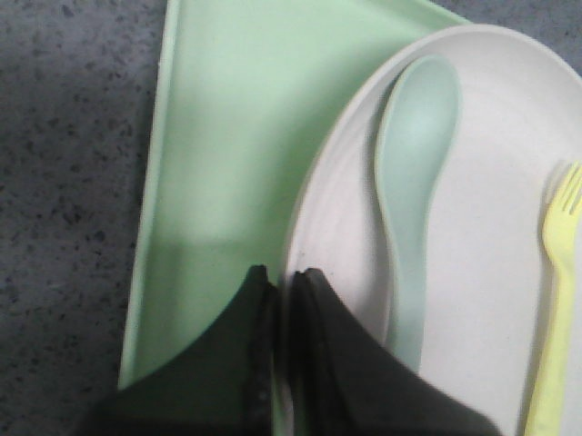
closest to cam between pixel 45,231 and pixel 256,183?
pixel 45,231

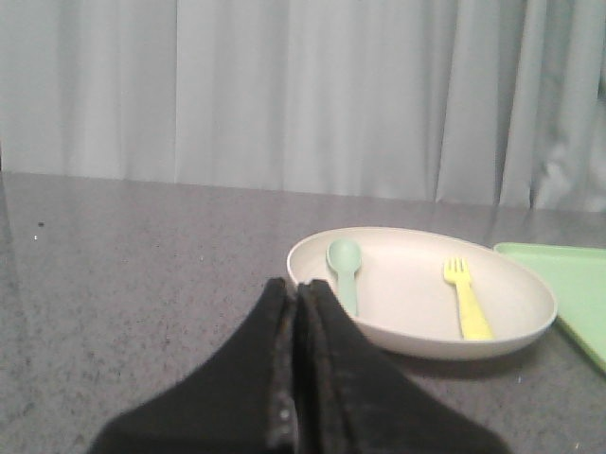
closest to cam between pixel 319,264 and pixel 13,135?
pixel 319,264

